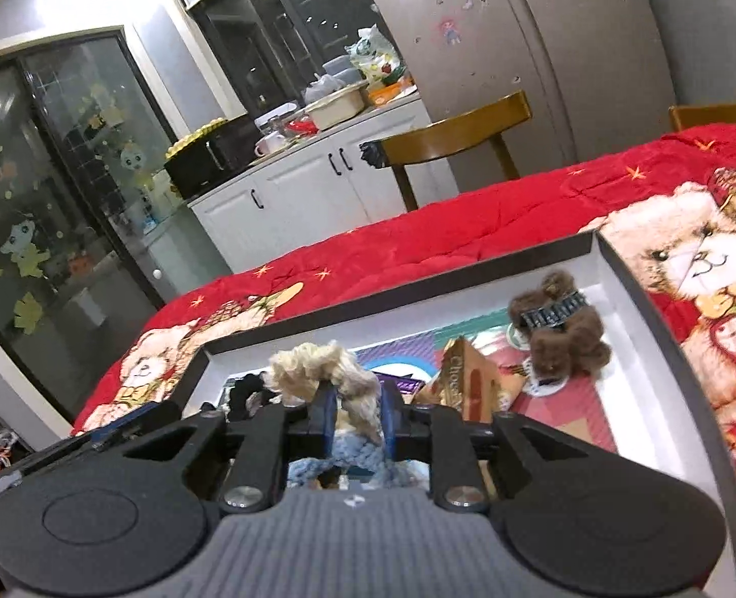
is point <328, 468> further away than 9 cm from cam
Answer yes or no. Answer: yes
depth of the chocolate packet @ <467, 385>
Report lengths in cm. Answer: 15.5 cm
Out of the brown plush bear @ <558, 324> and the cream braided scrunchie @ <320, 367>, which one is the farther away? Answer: the brown plush bear
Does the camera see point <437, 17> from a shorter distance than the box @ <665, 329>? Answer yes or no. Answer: no
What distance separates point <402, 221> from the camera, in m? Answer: 0.434 m
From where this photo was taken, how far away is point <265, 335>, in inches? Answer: 11.4 in
